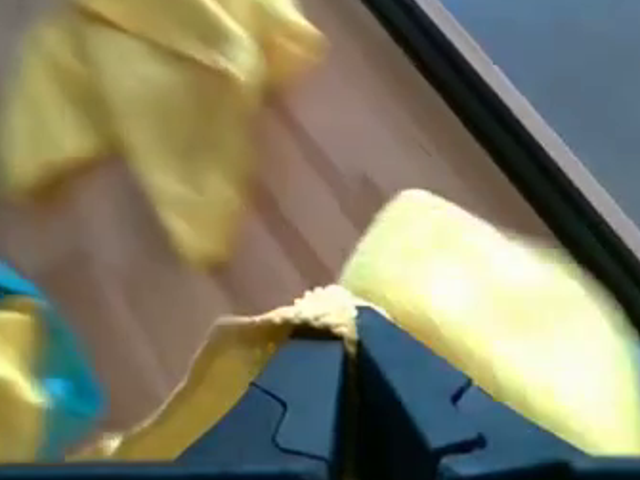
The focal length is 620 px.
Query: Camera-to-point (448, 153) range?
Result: Maybe 38.7 cm.
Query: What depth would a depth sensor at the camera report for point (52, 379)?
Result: About 32.4 cm.
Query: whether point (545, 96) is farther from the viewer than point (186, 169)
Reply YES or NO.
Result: YES
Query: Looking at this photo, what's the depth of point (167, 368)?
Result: It's roughly 34.1 cm from the lens.
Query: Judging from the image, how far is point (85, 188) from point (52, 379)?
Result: ~11.8 cm
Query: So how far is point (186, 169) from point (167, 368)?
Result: 11.7 cm or so.
